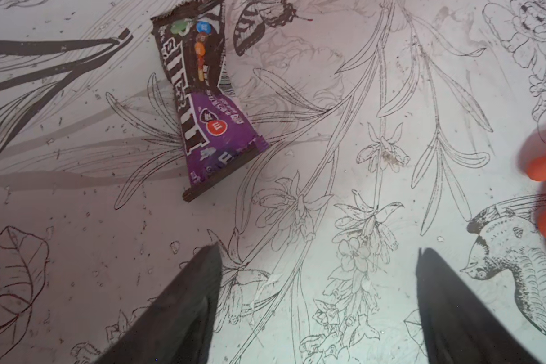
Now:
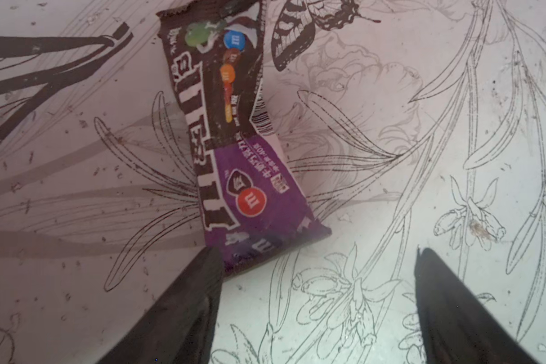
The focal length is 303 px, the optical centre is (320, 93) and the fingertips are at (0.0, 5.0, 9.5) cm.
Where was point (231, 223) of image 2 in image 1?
[203, 142]
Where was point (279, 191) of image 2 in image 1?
[236, 122]
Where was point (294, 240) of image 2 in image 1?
[247, 151]
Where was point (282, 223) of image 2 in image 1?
[238, 140]
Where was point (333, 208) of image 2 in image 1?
[281, 147]
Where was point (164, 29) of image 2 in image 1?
[156, 28]
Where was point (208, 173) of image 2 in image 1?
[187, 110]
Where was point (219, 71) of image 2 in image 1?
[193, 47]
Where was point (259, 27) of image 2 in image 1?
[220, 20]
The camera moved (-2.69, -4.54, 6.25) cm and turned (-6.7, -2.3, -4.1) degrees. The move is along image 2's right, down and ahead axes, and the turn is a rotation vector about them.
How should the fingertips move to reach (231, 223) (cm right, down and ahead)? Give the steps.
Match in image 1: (203, 142)
Lens distortion: small
Corrected for the turn = (203, 142) rotated by (6.7, 2.3, 4.1) degrees = (216, 98)
Shift in y = 98 - 223 = -125 px
Pixels from centre = 98 - 93 = 5 px
Depth = (focal length * move down - pixels from centre * move ahead) / shift = (303 * (-4.54) - 5 * 6.25) / (-125) = (-1375.62 - 31.25) / (-125) = -1406.87 / (-125) = 11.3 cm
Right of the camera ≈ -3.3 cm
Down from the camera ≈ 4.6 cm
From the fingertips = (right, down, depth) - fingertips = (-3.3, 4.6, 11.3) - (0.0, 5.0, 9.5) = (-3.3, -0.4, 1.8) cm
Is that point where the fingertips would close? no
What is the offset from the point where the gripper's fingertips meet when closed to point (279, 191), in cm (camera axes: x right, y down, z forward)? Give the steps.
Match in image 1: (236, 122)
Lens distortion: small
Corrected for the turn = (236, 122) rotated by (6.7, 2.3, 4.1) degrees = (249, 81)
Shift in y = 81 - 191 = -110 px
Pixels from centre = 81 - 93 = -12 px
Depth = (focal length * move down - pixels from centre * move ahead) / shift = (303 * (-4.54) - (-12) * 6.25) / (-110) = (-1375.62 - (-75)) / (-110) = -1300.62 / (-110) = 11.8 cm
Right of the camera ≈ -1.6 cm
Down from the camera ≈ 3.6 cm
From the fingertips = (right, down, depth) - fingertips = (-1.6, 3.6, 11.8) - (0.0, 5.0, 9.5) = (-1.6, -1.4, 2.3) cm
Is that point where the fingertips would close? no
